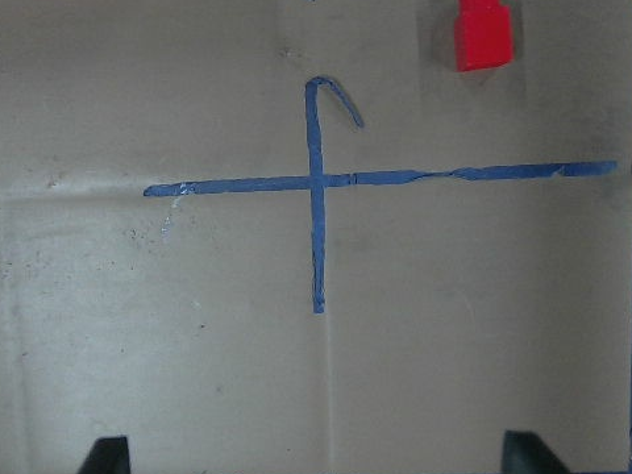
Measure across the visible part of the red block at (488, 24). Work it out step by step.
Real size ≈ 3.6 cm
Edge pixels: (455, 27), (510, 23)
Size in the image = √((510 − 455)² + (27 − 23)²) = 55 px
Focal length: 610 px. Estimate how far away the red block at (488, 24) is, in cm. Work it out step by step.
Distance from the camera = focal length × real size ÷ size in the image = 610 × 3.6 ÷ 55 = 39.9 cm
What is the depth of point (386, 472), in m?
0.490
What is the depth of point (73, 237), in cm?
48.7
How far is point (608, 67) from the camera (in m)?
0.443
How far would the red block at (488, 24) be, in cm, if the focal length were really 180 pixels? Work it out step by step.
Distance from the camera = focal length × real size ÷ size in the image = 180 × 3.6 ÷ 55 = 11.8 cm
